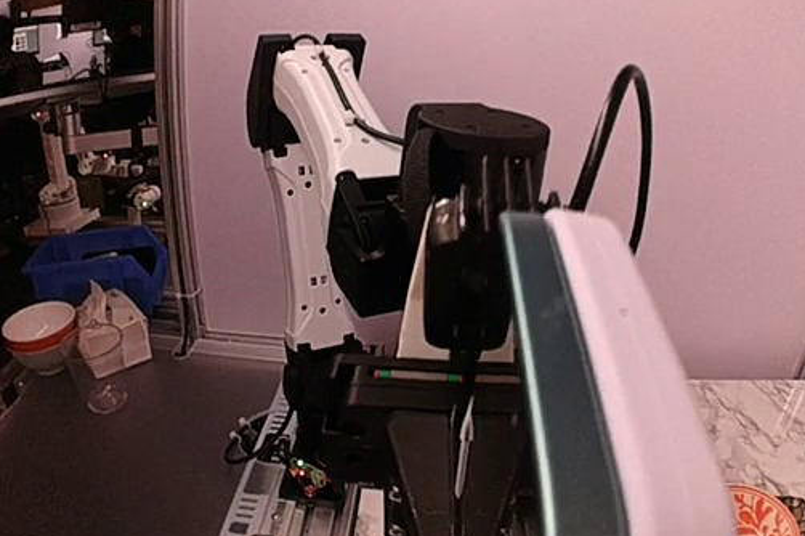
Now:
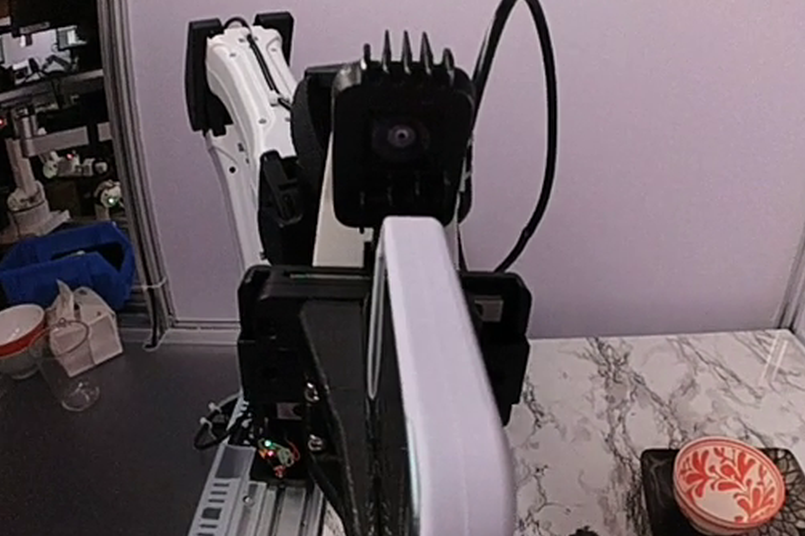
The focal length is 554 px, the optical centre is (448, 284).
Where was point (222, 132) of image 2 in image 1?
[282, 152]
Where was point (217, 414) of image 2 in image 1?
[247, 429]
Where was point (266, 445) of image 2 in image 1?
[298, 464]
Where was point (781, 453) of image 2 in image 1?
[796, 502]
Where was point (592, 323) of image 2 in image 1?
hidden
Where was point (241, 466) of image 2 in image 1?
[270, 482]
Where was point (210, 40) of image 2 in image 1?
[281, 55]
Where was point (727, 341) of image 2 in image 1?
[748, 388]
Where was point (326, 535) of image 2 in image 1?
out of view
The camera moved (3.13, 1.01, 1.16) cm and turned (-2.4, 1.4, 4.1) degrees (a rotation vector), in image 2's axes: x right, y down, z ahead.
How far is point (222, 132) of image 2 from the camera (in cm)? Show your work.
Same point in image 1: (282, 152)
Lens distortion: too large to triangulate
Depth by eye ~ 46.2 cm
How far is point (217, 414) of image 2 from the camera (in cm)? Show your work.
Same point in image 1: (247, 429)
Lens distortion: too large to triangulate
Depth by eye ~ 60.8 cm
